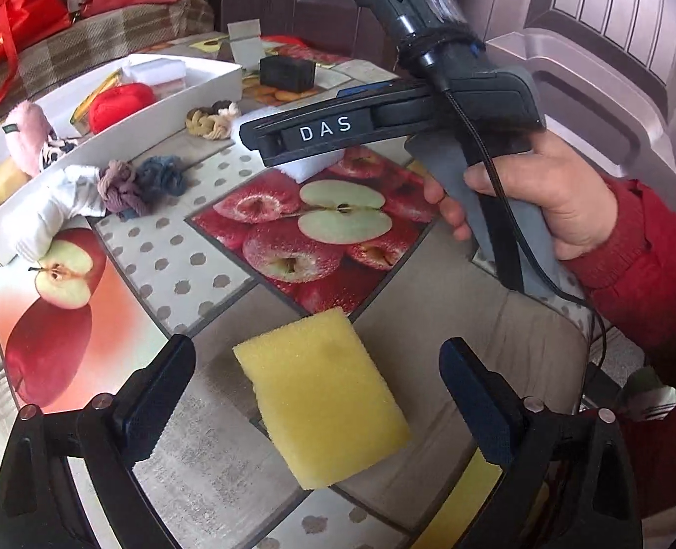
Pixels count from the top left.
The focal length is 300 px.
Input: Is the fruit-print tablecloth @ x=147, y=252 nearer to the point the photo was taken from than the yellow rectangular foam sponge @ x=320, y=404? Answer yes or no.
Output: No.
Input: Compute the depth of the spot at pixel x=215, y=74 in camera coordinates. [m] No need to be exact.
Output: 0.27 metres.
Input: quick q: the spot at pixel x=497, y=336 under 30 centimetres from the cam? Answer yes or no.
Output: Yes.
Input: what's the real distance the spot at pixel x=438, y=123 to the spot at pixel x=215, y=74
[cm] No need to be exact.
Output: 29 centimetres.
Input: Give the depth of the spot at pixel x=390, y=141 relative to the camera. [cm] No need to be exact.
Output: 26 centimetres.
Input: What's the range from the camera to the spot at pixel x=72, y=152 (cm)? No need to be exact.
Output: 14 centimetres.
